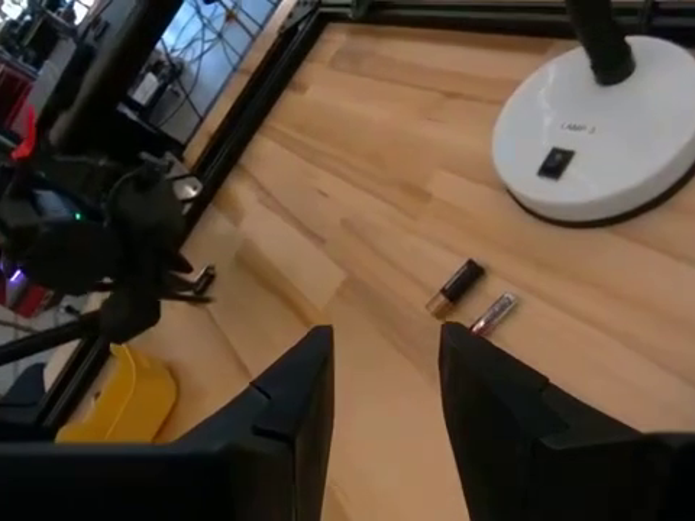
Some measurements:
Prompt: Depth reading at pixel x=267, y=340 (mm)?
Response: around 454 millimeters

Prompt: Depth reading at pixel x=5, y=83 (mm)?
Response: around 2044 millimeters

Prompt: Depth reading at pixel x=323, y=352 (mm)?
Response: around 90 millimeters

